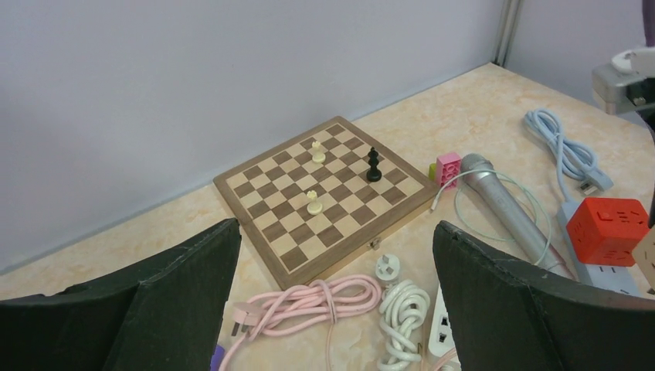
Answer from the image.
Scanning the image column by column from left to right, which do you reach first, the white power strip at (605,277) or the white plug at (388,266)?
the white plug
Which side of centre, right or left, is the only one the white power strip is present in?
right
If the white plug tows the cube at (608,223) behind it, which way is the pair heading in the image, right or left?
left
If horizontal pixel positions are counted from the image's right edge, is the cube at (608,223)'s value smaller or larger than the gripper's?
smaller
